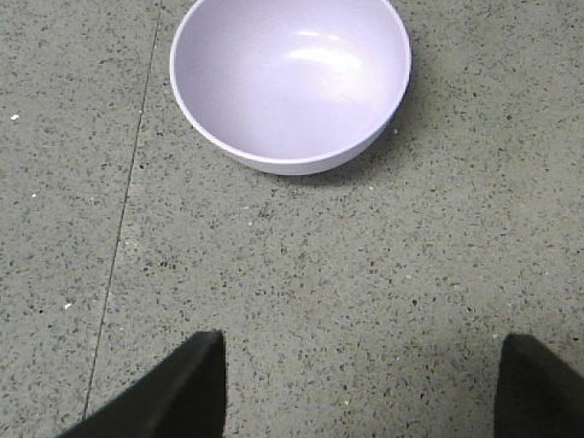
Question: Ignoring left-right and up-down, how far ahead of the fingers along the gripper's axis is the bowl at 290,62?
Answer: 29.4 centimetres

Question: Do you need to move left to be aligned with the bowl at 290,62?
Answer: yes

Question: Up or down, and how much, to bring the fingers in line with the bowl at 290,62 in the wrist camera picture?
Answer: up by 3.2 centimetres

